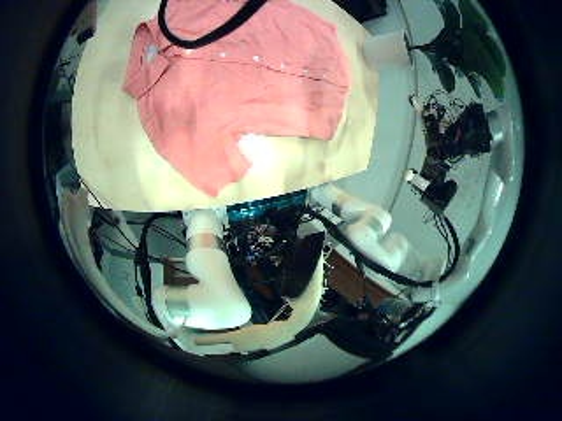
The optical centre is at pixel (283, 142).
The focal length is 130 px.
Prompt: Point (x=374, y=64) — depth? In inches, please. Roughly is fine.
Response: 19 in

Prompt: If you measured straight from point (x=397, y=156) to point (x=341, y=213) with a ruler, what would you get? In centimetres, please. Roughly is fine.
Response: 84 cm

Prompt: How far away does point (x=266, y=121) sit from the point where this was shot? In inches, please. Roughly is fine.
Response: 13 in

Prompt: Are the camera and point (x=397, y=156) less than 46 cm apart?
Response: no

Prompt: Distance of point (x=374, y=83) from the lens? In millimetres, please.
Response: 574 mm

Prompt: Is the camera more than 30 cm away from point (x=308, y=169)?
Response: yes

